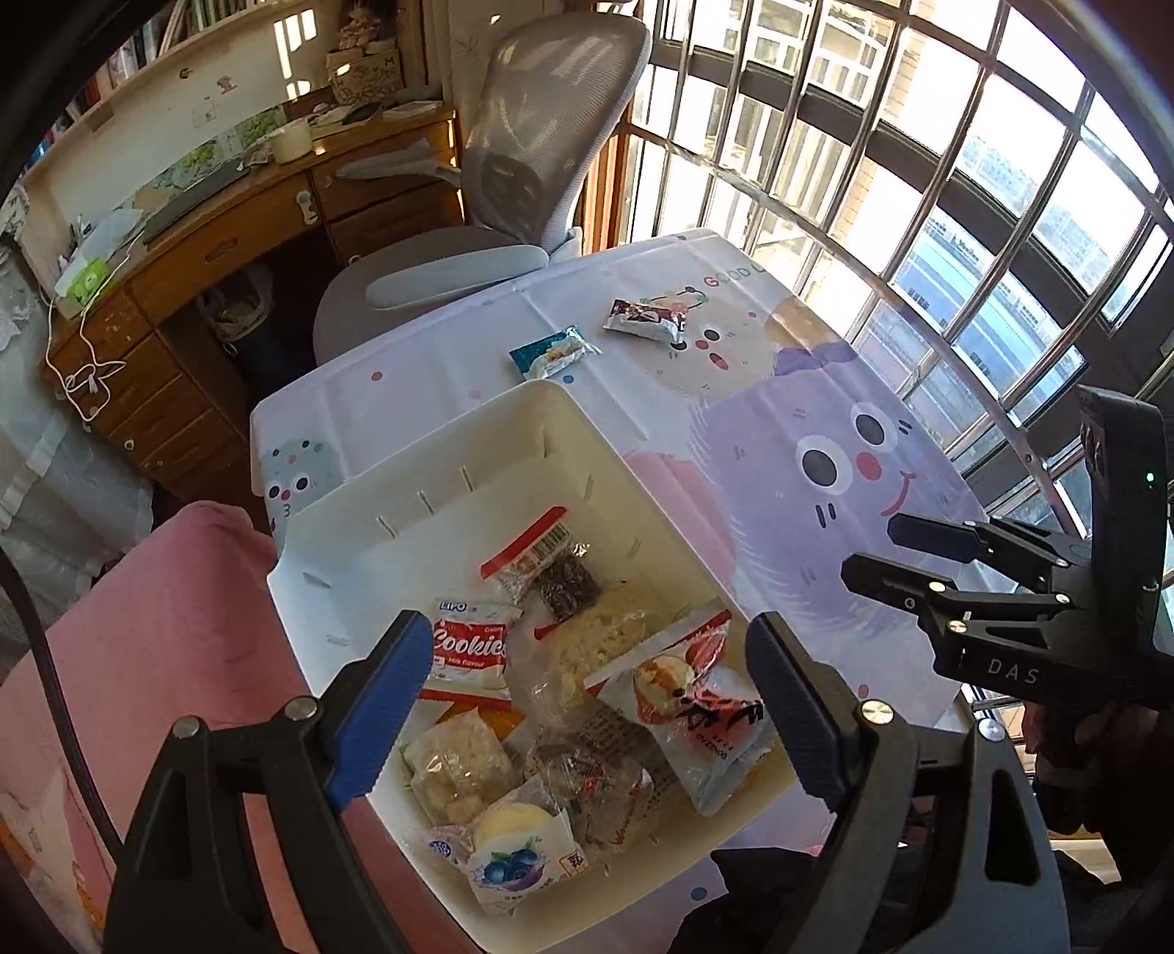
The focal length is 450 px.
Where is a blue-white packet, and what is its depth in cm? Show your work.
Position in the image: (555, 353)
Opposite edges: (517, 369), (586, 341)
Span in pixels = sqrt((586 - 517)^2 + (369 - 341)^2) = 74 px
True span ≈ 7.1 cm
Depth = focal length * true span / span in pixels = 450 * 7.1 / 74 = 43.2 cm
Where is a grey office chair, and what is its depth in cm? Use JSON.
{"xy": [514, 162], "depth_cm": 64.1}
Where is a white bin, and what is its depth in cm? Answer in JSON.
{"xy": [470, 448], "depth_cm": 32.7}
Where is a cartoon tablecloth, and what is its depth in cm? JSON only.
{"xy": [808, 558], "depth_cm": 35.5}
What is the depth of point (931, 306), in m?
0.424
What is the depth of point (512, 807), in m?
0.207
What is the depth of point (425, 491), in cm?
33.2
